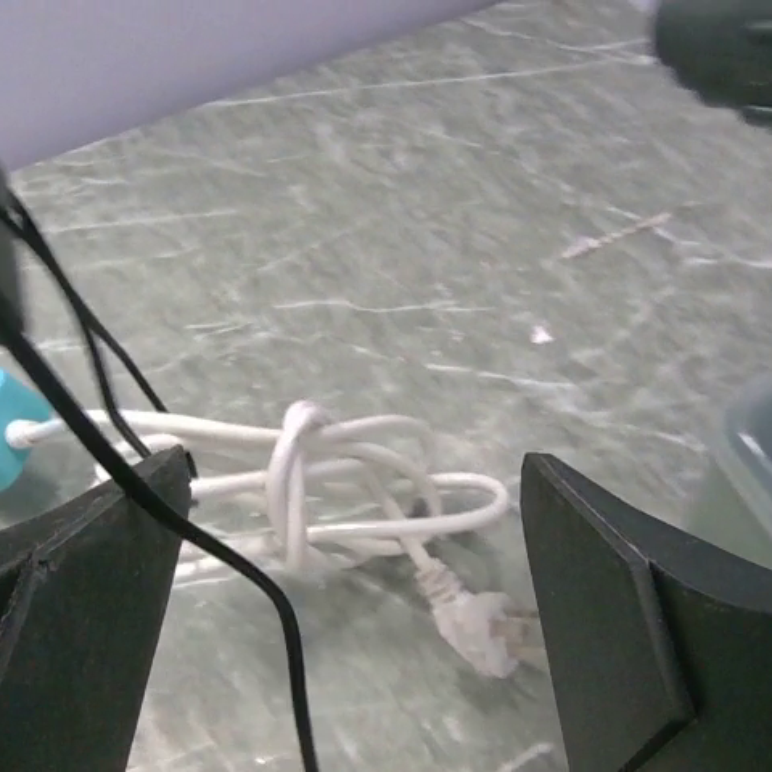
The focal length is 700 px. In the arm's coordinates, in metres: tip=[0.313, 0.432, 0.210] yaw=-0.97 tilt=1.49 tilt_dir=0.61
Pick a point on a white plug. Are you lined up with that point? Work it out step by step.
White plug: at (481, 621)
Spot straight below the gripper: (399, 683)
Offset right in the image ≈ 0.036 m
Offset up in the image ≈ 0.019 m
Image right, in the arm's axes = (cos(yaw), sin(yaw)) = (cos(-0.97), sin(-0.97)) = (0.565, -0.825)
Image up, in the arm's axes = (-sin(yaw), cos(yaw)) = (0.825, 0.565)
Move = offset right × image right + offset up × image up = 0.036 × (0.565, -0.825) + 0.019 × (0.825, 0.565) = (0.036, -0.019) m
Target = tip + move = (0.313, 0.432) + (0.036, -0.019) = (0.349, 0.413) m
Distance to move = √(0.036² + (-0.019)²) = 0.041 m
Lined up (within 0.02 m)? 0.041 ≥ 0.02, so no
